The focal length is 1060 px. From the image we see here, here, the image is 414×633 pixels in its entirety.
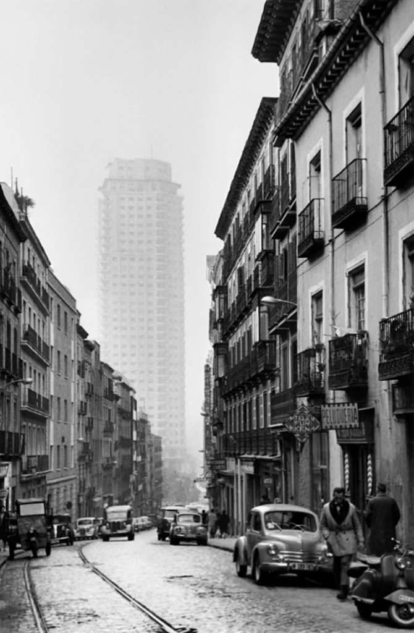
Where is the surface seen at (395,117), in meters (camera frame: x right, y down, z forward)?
(3.63, -3.82, 20.42)

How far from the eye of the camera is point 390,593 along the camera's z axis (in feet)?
43.9

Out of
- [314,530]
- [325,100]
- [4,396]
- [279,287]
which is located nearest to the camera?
[314,530]

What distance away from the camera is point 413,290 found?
20.6 metres

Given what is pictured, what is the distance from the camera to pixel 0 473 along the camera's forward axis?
48.0 m

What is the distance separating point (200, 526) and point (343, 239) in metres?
16.5

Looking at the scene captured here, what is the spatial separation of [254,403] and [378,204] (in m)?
28.5

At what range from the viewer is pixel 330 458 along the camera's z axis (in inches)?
1097

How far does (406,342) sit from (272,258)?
2259 centimetres

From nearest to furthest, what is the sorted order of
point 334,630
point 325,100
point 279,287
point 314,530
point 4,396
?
point 334,630 → point 314,530 → point 325,100 → point 279,287 → point 4,396

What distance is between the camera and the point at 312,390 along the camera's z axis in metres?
27.7

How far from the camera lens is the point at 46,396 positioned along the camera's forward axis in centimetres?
6762

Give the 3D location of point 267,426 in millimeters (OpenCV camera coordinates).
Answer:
(2596, 4752, 45719)

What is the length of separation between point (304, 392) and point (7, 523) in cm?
1567

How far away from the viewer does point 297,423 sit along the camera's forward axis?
23.1 metres

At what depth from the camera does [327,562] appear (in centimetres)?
1875

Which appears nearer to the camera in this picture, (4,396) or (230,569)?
(230,569)

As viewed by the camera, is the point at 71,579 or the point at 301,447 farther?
the point at 301,447

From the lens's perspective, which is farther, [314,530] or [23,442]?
[23,442]

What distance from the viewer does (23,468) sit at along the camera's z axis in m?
56.2

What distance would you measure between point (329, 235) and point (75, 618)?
14656 millimetres

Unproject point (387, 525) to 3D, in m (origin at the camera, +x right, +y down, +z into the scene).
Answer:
(3.05, 3.54, 17.95)

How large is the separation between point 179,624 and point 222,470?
161 feet
